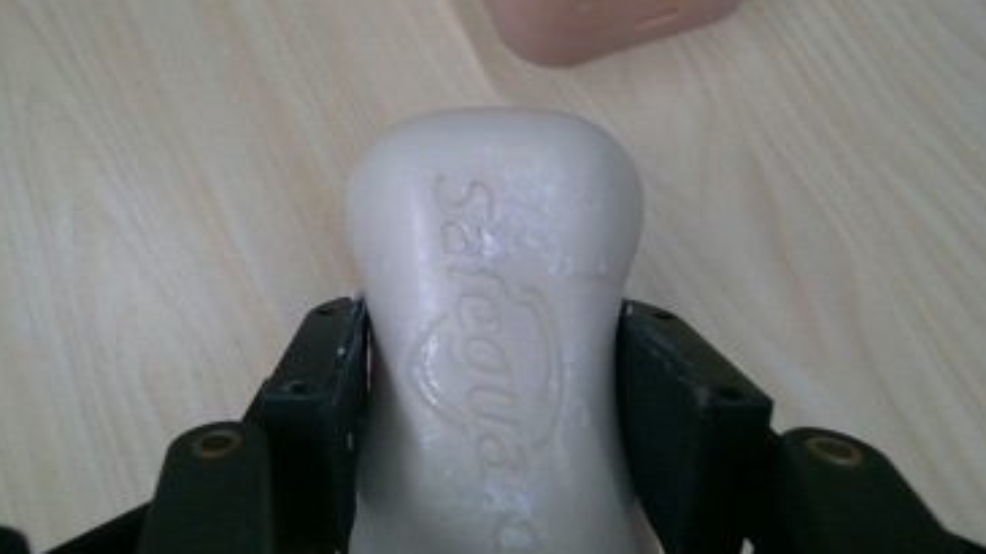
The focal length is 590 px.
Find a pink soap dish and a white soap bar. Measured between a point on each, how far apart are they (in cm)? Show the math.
Pink soap dish: at (571, 17), depth: about 16.5 cm
White soap bar: at (503, 533), depth: about 7.2 cm
Gap across the image: about 11.2 cm
Depth gap = 16.5 - 7.2 = 9.3 cm
Distance = sqrt(gap across the image^2 + depth gap^2) = sqrt(11.2^2 + 9.3^2) = 14.6 cm
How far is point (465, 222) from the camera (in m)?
0.078
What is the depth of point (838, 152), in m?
0.182
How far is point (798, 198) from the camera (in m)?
0.179
